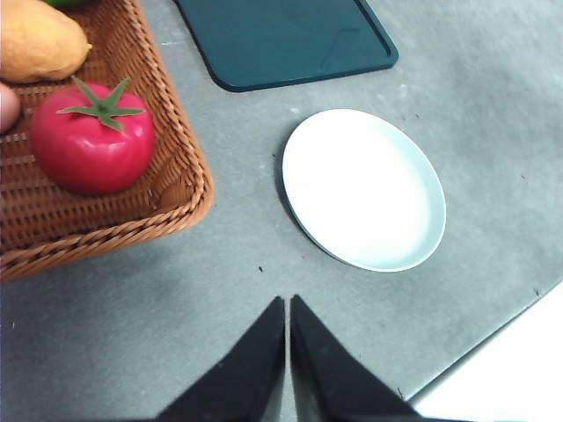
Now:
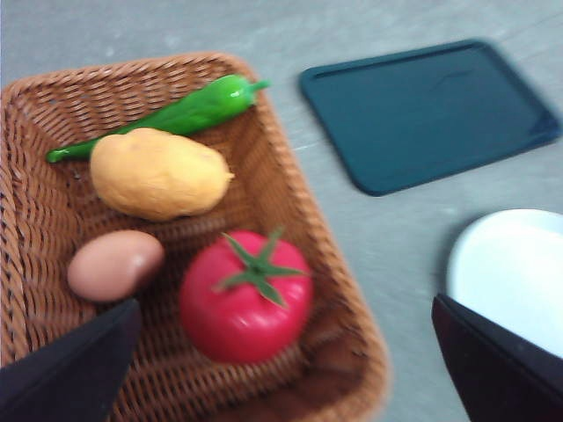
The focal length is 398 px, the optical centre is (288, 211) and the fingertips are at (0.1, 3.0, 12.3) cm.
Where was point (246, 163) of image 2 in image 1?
[108, 44]
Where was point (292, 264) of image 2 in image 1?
[134, 106]
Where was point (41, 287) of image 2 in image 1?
out of view
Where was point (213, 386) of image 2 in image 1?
[66, 217]
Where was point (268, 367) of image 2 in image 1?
[119, 207]
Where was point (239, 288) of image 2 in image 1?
[84, 118]
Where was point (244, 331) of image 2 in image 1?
[87, 151]
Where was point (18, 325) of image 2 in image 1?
out of view
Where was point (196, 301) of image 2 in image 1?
[43, 123]
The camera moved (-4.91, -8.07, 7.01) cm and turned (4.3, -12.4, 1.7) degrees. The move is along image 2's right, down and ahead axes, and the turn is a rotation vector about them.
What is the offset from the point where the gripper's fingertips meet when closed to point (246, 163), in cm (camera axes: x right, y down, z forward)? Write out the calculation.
Same point in image 1: (108, 44)
Lens distortion: small
Corrected for the turn = (108, 44) rotated by (-4.3, 12.4, -1.7) degrees = (203, 92)
Parallax in y = 92 - 163 = -71 px
Pixels from centre = 92 - 211 = -119 px
Depth = (focal length * move down - pixels from centre * move ahead) / parallax = (398 * (-8.07) - (-119) * 7.01) / (-71) = (-3211.86 - (-834.19)) / (-71) = -2377.67 / (-71) = 33.5 cm
Right of the camera = (x - centre x) * depth / focal length = (246 - 288) * 33.5 / 398 = -3.5 cm
Down from the camera = (y - centre y) * depth / focal length = (163 - 211) * 33.5 / 398 = -4.0 cm
From the fingertips = (right, down, depth) - fingertips = (-3.5, -4.0, 33.5) - (0.1, 3.0, 12.3) = (-3.6, -7.0, 21.2) cm
Between the fingers? no
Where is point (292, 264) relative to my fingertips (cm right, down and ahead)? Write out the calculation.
Same point in image 1: (134, 106)
Lens distortion: small
Corrected for the turn = (134, 106) rotated by (-4.3, 12.4, -1.7) degrees = (226, 145)
Parallax in y = 145 - 264 = -119 px
Pixels from centre = 145 - 211 = -66 px
Depth = (focal length * move down - pixels from centre * move ahead) / parallax = (398 * (-8.07) - (-66) * 7.01) / (-119) = (-3211.86 - (-462.66)) / (-119) = -2749.2 / (-119) = 23.1 cm
Right of the camera = (x - centre x) * depth / focal length = (292 - 288) * 23.1 / 398 = 0.2 cm
Down from the camera = (y - centre y) * depth / focal length = (264 - 211) * 23.1 / 398 = 3.1 cm
From the fingertips = (right, down, depth) - fingertips = (0.2, 3.1, 23.1) - (0.1, 3.0, 12.3) = (0.1, 0.1, 10.8) cm
Between the fingers? no
